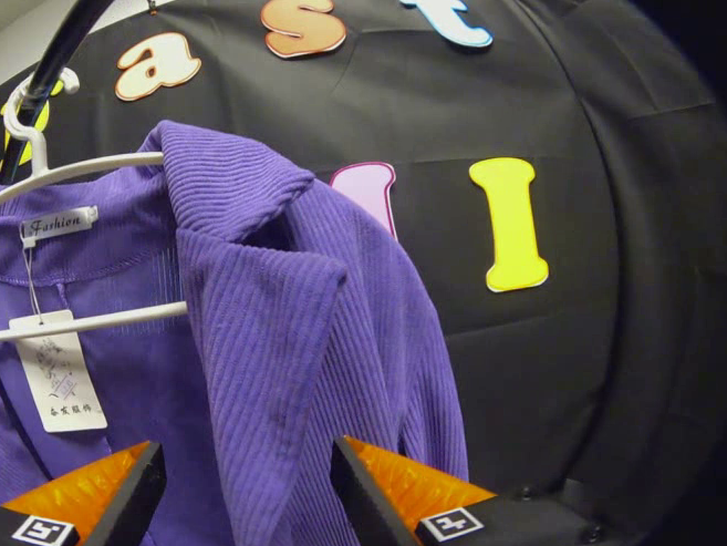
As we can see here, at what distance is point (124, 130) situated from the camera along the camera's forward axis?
60.4 centimetres

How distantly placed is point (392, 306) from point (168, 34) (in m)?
0.962

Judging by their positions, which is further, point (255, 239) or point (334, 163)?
point (334, 163)

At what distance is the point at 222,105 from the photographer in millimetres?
626

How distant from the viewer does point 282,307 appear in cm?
10.2

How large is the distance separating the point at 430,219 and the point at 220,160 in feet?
1.800

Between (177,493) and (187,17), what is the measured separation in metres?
1.080

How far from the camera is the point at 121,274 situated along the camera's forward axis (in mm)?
152

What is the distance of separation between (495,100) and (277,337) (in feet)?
2.701

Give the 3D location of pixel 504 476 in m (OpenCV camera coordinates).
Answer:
(0.400, 0.529, 0.684)

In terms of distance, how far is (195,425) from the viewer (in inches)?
6.20

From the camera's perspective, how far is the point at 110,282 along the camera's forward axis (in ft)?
0.495

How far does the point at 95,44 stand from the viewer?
0.585 m

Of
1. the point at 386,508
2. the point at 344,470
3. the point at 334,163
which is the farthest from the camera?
the point at 334,163

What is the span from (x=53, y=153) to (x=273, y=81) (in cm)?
59.1

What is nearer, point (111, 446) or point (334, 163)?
point (111, 446)

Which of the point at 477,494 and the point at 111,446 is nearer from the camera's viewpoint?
the point at 477,494

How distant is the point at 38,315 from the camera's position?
13.6 centimetres

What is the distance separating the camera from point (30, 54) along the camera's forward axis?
2.324 ft

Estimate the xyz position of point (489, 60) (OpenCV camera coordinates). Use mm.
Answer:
(376, -574, 692)

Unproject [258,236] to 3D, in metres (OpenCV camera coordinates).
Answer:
(-0.038, -0.015, 0.124)

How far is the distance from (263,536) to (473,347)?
62.5 cm

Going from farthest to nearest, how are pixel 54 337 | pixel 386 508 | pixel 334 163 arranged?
pixel 334 163, pixel 54 337, pixel 386 508
